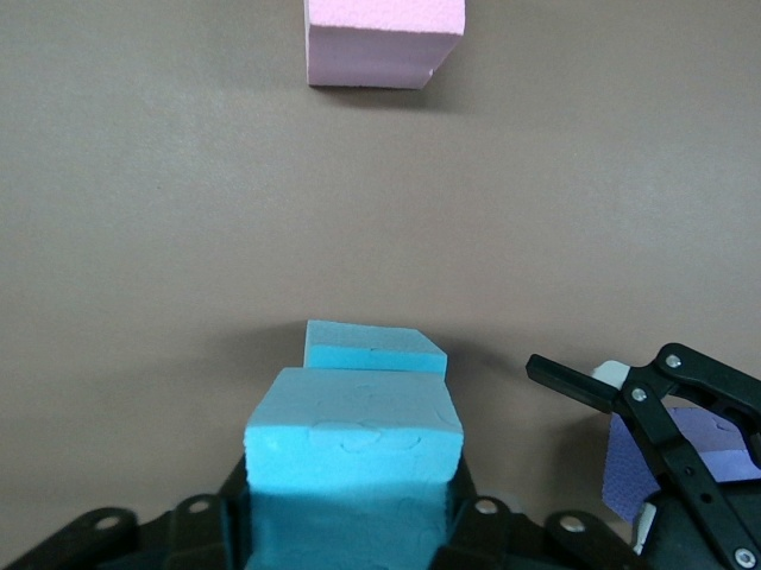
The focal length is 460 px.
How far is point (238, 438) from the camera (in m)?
0.242
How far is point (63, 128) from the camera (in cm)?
21.3
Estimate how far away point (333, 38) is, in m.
0.180
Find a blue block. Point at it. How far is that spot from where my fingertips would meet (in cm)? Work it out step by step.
Where the fingertips would meet: pixel (355, 464), depth ≈ 16.4 cm
Blue block: pixel (352, 450), depth ≈ 12.2 cm
Ahead = object depth - fingertip depth = 12.2 - 16.4 = -4.2 cm
Right of the fingertips ≈ 0.2 cm
Down from the fingertips ≈ -2.0 cm
Distance = sqrt(ahead^2 + right^2 + down^2) = sqrt((-4.2)^2 + 0.2^2 + (-2.0)^2) = 4.7 cm
